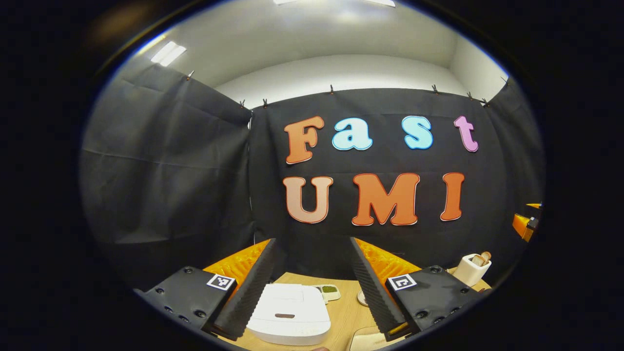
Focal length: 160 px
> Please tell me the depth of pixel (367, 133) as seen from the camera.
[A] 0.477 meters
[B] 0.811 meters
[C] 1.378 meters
[B]
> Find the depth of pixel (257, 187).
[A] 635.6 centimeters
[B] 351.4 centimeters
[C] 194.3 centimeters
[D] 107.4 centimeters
[D]
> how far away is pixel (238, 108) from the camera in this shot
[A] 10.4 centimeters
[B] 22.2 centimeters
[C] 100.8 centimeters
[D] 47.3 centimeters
[C]
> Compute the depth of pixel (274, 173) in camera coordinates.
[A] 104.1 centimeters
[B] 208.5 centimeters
[A]
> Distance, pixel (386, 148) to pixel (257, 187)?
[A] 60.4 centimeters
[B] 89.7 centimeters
[B]
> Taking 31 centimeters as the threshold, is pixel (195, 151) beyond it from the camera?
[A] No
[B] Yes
[B]
